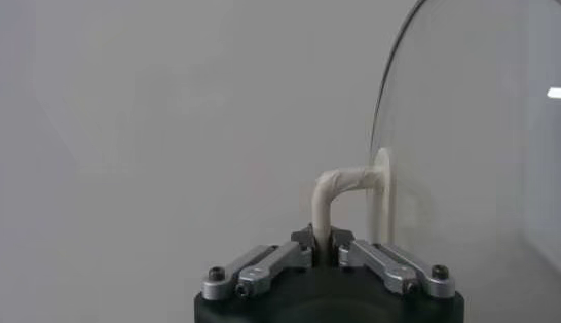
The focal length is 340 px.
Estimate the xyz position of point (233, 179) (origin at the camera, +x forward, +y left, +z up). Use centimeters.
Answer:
(59.9, 8.1, -3.1)

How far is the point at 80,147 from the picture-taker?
0.642 m

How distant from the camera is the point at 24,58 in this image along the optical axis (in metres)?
0.625

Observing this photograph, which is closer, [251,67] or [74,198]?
[251,67]

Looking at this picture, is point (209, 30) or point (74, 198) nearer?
point (209, 30)

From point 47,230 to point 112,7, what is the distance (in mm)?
444

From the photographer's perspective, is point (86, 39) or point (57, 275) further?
point (57, 275)

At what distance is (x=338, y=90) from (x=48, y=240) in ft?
2.071

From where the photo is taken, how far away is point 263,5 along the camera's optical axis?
1.757 feet

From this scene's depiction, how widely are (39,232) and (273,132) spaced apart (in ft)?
1.692

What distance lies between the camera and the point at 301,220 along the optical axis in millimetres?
588

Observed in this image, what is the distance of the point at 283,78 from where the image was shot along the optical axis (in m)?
0.550

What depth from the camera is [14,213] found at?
692 mm

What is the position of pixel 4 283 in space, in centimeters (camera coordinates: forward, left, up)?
(73.3, 56.9, -25.1)

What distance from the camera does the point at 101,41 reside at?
595mm

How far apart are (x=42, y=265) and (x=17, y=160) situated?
215mm

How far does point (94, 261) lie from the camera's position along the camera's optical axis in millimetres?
682
